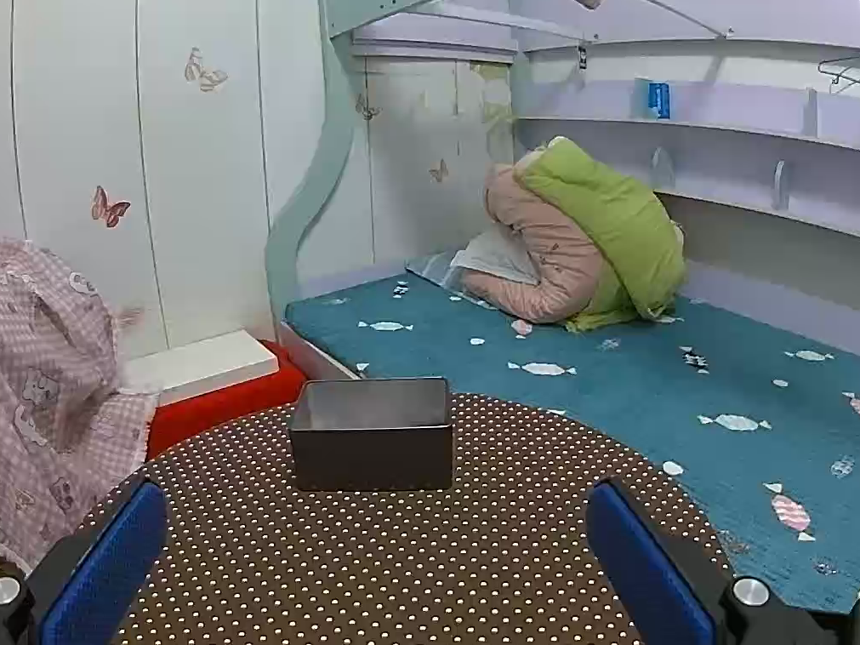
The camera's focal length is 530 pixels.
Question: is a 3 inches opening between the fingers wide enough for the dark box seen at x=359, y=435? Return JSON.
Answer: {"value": false}

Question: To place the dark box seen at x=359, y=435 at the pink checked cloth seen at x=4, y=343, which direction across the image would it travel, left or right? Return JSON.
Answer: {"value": "left"}

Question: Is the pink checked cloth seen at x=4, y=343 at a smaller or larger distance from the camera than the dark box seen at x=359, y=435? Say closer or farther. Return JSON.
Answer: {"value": "farther"}

